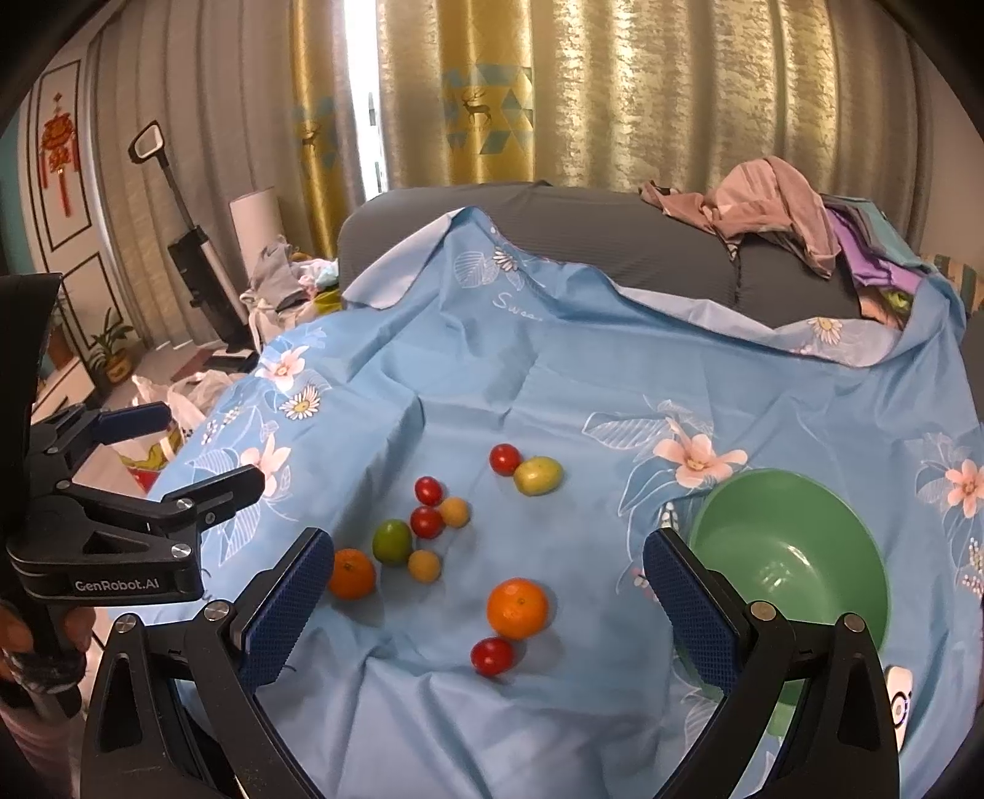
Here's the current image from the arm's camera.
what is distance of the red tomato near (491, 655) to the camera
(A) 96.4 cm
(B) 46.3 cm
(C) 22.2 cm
C
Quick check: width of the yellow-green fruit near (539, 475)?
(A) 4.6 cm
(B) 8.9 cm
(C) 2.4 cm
A
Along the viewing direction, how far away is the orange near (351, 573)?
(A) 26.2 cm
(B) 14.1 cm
A
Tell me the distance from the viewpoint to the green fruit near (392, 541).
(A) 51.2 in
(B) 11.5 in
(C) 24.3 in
B
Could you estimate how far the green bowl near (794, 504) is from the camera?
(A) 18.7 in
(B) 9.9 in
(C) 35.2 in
B
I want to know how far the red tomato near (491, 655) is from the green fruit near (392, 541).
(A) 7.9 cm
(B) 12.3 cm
B
